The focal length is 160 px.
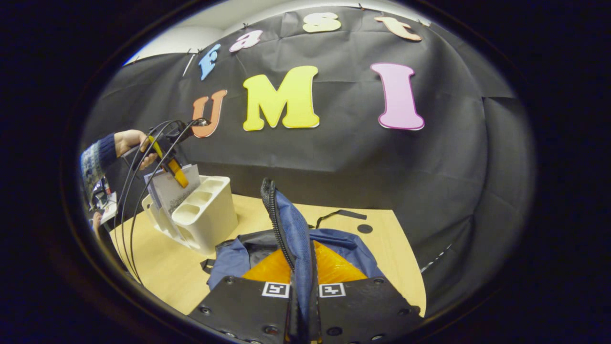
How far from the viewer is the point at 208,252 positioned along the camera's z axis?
1.115 feet

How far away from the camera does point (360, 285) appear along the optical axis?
0.205 feet

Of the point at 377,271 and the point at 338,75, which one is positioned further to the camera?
the point at 338,75

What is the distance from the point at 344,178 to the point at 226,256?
47.6cm

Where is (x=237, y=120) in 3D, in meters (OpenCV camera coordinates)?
(-0.305, -0.349, 0.625)

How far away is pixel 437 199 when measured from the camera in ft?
1.45

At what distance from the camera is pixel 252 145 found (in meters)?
0.63

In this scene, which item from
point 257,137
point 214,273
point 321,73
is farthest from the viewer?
point 257,137

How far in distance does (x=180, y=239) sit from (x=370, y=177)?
2.325 feet

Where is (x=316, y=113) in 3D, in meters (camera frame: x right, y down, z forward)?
(0.048, -0.295, 0.505)

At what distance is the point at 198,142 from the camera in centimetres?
74.8

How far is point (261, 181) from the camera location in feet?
2.24

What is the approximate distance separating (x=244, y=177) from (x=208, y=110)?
505 millimetres

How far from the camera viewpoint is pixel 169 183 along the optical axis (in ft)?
1.04

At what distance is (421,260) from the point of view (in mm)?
522

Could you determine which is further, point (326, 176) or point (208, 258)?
point (326, 176)

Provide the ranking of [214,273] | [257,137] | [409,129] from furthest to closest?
[257,137] → [409,129] → [214,273]

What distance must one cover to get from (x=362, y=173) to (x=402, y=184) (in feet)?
0.55

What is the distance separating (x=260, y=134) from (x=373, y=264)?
64.1 centimetres

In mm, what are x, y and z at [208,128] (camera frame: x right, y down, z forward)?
(-518, -364, 693)

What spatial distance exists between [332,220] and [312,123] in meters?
0.41

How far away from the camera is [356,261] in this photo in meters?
0.30

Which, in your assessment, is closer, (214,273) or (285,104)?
(214,273)
